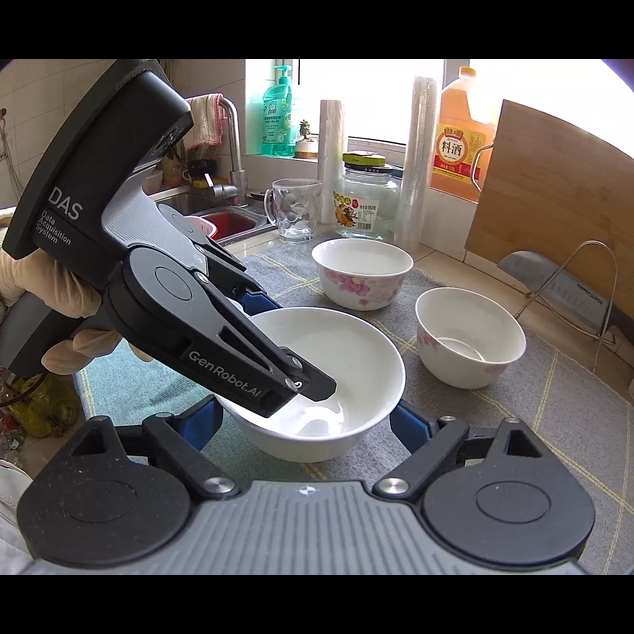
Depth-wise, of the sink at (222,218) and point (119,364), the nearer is point (119,364).
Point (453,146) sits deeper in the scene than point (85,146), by 0.310 metres.
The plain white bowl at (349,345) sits 0.188 metres from the camera.
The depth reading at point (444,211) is 0.438 metres.
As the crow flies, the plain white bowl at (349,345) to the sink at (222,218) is 0.562 metres.
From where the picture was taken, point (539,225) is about 0.278 metres away.
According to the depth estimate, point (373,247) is 0.355 metres from the camera.
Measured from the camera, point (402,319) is 0.315 metres away.
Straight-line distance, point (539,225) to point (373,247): 0.238 metres.
